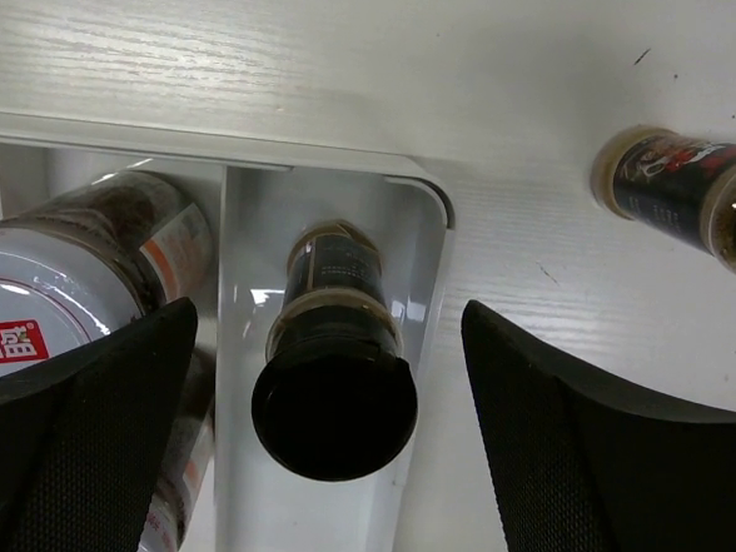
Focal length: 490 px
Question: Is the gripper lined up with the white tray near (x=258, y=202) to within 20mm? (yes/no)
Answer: no

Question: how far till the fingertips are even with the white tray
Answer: roughly 67mm

